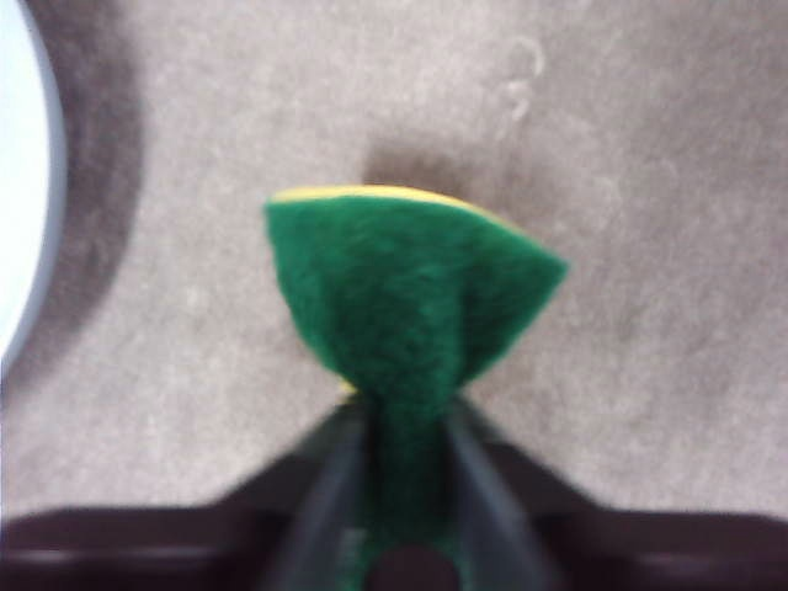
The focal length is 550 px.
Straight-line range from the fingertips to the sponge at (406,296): 1.2 inches.
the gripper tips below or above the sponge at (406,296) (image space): Below.
